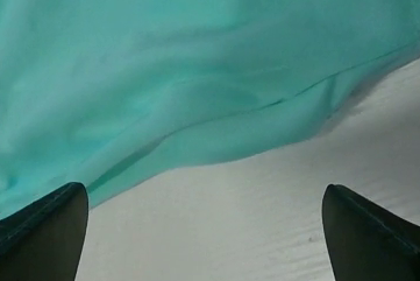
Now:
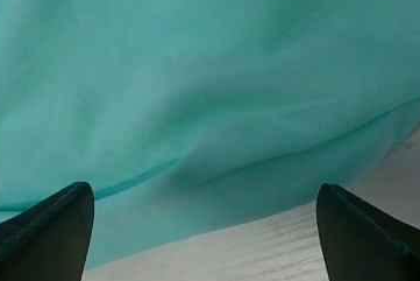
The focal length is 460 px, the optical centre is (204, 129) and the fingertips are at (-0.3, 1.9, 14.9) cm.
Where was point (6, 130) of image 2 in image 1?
[16, 90]
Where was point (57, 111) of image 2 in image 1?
[60, 74]
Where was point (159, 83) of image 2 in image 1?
[141, 51]
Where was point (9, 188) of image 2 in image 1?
[14, 141]
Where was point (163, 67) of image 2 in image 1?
[145, 38]
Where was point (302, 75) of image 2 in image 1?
[260, 47]
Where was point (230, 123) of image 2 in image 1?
[196, 85]
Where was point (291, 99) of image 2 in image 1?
[251, 68]
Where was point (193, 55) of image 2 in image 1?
[171, 28]
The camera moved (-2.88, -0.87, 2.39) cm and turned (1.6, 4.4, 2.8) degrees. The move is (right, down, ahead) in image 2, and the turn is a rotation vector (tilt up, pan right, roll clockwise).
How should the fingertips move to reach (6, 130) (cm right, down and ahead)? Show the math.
In image 1: (16, 90)
Lens distortion: small
Without the rotation = (16, 90) rotated by (-1.6, -4.4, -2.8) degrees = (-28, 112)
Parallax in x = -28 - 6 = -34 px
Pixels from centre = -28 - 204 = -232 px
Depth = (focal length * move right - pixels from centre * move ahead) / parallax = (460 * (-2.88) - (-232) * 2.39) / (-34) = (-1324.8 - (-554.48)) / (-34) = -770.32 / (-34) = 22.7 cm
Right of the camera = (x - centre x) * depth / focal length = (6 - 204) * 22.7 / 460 = -9.8 cm
Down from the camera = (y - centre y) * depth / focal length = (130 - 129) * 22.7 / 460 = 0.0 cm
From the fingertips = (right, down, depth) - fingertips = (-9.8, 0.0, 22.7) - (-0.3, 1.9, 14.9) = (-9.5, -1.9, 7.8) cm
Is that point where the fingertips would close? no
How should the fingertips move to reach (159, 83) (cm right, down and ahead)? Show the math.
In image 1: (141, 51)
Lens distortion: small
Without the rotation = (141, 51) rotated by (-1.6, -4.4, -2.8) degrees = (101, 67)
Parallax in x = 101 - 159 = -58 px
Pixels from centre = 101 - 204 = -103 px
Depth = (focal length * move right - pixels from centre * move ahead) / parallax = (460 * (-2.88) - (-103) * 2.39) / (-58) = (-1324.8 - (-246.17)) / (-58) = -1078.63 / (-58) = 18.6 cm
Right of the camera = (x - centre x) * depth / focal length = (159 - 204) * 18.6 / 460 = -1.8 cm
Down from the camera = (y - centre y) * depth / focal length = (83 - 129) * 18.6 / 460 = -1.9 cm
From the fingertips = (right, down, depth) - fingertips = (-1.8, -1.9, 18.6) - (-0.3, 1.9, 14.9) = (-1.5, -3.8, 3.7) cm
Is that point where the fingertips would close? no
